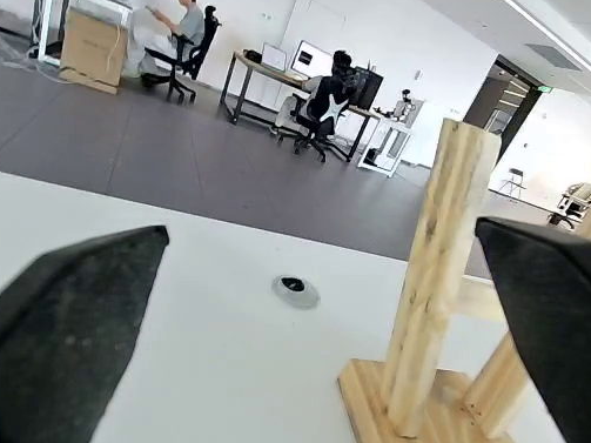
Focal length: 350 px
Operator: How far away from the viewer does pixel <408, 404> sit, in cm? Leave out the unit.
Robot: 24.5
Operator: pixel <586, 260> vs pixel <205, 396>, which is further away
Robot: pixel <205, 396>
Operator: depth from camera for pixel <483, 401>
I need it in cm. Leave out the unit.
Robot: 29.4
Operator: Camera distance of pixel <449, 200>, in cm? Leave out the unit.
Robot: 20.8
